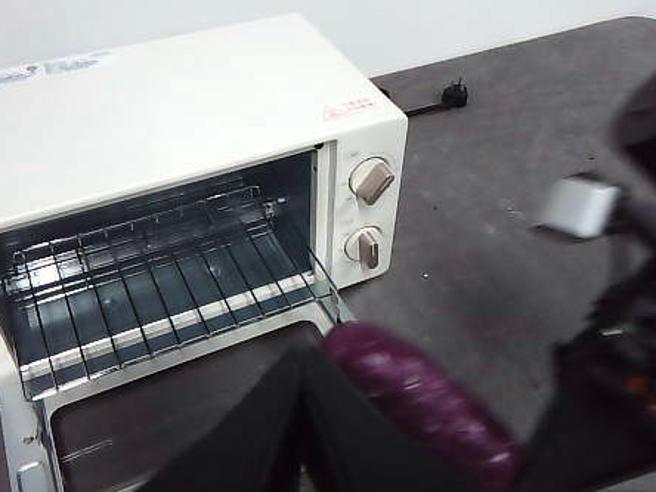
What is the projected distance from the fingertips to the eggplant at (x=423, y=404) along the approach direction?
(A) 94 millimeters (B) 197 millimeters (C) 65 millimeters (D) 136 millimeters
(A) 94 millimeters

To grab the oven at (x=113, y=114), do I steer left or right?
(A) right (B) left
(B) left

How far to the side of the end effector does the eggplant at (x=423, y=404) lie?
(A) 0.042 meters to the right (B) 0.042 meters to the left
(A) 0.042 meters to the right

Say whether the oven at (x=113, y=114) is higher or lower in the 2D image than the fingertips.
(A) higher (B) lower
(A) higher

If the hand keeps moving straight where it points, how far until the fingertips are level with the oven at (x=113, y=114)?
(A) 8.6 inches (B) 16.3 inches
(B) 16.3 inches

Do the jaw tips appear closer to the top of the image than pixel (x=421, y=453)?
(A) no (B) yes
(B) yes

